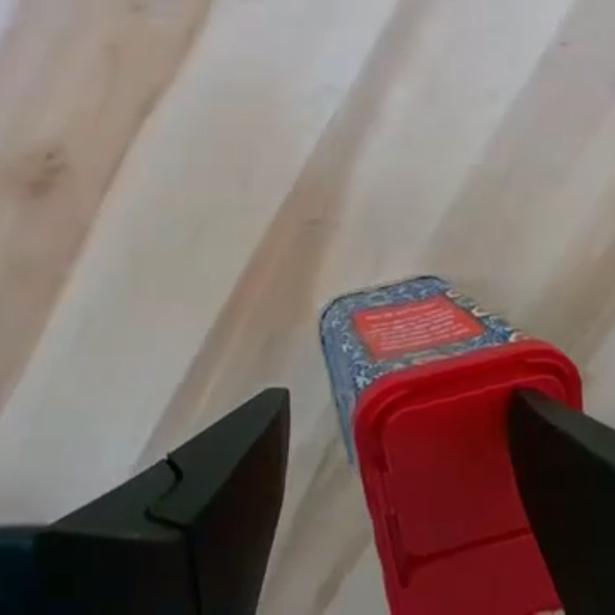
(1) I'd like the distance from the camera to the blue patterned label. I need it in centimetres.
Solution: Approx. 13.4cm.
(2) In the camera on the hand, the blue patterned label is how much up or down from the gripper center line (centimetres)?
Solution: Up by 0.7cm.
